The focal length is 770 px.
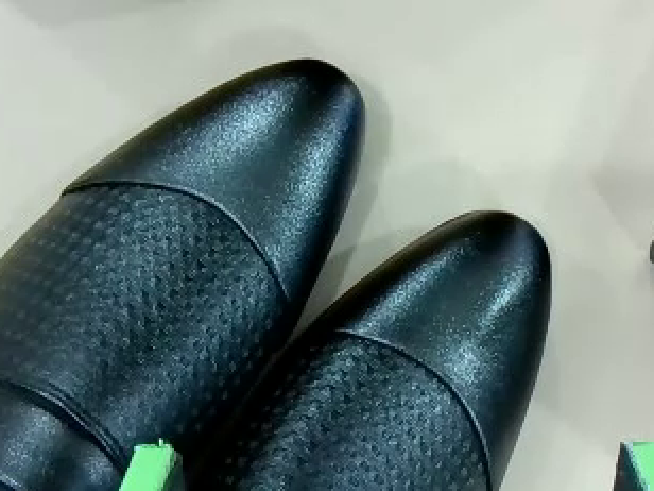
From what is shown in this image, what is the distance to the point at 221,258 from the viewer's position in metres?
0.212

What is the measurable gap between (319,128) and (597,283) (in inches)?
4.72

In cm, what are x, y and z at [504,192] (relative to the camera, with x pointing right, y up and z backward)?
(6.4, 1.9, -27.4)

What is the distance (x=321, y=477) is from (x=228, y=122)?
0.108m

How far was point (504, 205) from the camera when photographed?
27.3 cm

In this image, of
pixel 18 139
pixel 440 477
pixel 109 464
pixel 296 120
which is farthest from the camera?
pixel 18 139

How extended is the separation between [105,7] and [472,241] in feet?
0.522

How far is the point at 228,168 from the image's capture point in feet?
0.727

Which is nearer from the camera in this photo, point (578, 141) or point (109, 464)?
point (109, 464)

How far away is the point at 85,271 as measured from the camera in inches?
8.03

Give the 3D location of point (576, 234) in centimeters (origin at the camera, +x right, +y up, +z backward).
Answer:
(9.2, 0.4, -27.4)

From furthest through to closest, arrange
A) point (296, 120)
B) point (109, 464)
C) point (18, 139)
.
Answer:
1. point (18, 139)
2. point (296, 120)
3. point (109, 464)

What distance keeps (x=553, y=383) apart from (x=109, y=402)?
0.159 m

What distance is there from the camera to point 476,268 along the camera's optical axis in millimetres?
231

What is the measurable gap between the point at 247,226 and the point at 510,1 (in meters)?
0.147

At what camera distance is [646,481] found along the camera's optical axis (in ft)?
0.367

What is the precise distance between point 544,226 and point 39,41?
0.200 metres

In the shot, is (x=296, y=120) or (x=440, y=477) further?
(x=296, y=120)

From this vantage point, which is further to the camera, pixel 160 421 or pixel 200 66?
pixel 200 66

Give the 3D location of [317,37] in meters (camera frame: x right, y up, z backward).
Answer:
(-0.004, 0.077, -0.275)

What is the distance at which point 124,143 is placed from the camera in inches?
9.57

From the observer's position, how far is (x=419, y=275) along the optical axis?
0.753ft

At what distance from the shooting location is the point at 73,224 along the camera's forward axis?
0.217 meters
